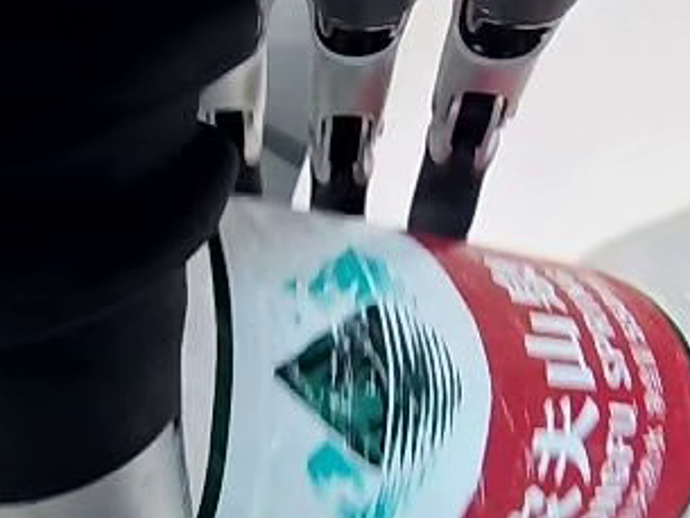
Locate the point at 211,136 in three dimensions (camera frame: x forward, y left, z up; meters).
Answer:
(0.067, 0.013, 0.012)

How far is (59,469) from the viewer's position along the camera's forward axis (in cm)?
5.9

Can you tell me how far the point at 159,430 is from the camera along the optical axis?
72 mm

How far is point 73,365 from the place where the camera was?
0.185ft

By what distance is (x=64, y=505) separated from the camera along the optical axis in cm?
6.1

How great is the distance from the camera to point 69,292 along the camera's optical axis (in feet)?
0.171

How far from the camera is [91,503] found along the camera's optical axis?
0.064 metres

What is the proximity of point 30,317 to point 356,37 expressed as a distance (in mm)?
95

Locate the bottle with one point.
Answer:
[503, 437]

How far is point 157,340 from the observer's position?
6.7 cm

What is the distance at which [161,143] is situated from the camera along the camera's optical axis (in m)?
0.057

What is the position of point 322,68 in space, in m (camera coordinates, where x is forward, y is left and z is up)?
(0.143, 0.005, 0.038)
